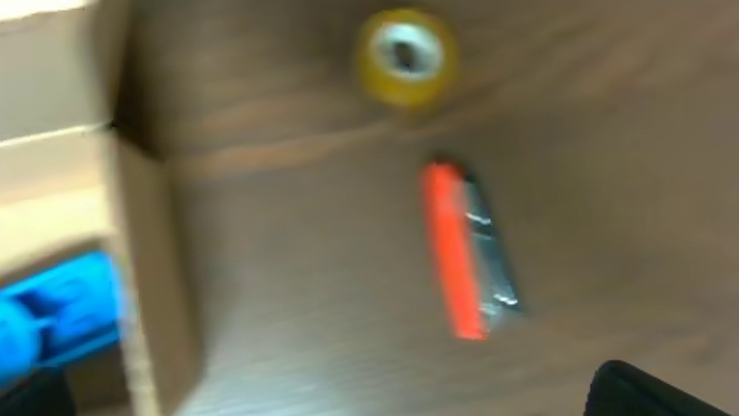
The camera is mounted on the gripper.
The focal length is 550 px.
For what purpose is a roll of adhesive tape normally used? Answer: Sticking or sealing things together
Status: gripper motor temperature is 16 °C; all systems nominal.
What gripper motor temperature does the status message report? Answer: The reported gripper motor temperature is 16 °C.
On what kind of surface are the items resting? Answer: A brown, wood-like surface
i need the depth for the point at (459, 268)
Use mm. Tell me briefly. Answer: I'd say 325 mm.
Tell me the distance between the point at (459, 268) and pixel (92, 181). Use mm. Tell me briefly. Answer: roughly 220 mm
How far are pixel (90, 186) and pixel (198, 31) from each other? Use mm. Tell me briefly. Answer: About 119 mm, straight-line.
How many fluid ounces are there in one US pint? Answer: 16 US fluid ounces
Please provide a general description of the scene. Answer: A blurry view from above shows a brown surface with a yellow roll of tape near the top and a slim red and dark item near the middle. On the left is an open cardboard box containing a bright blue object. Dark gripper parts are visible at the lower corners.
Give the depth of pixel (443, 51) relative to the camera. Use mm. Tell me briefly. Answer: Its depth is about 354 mm.
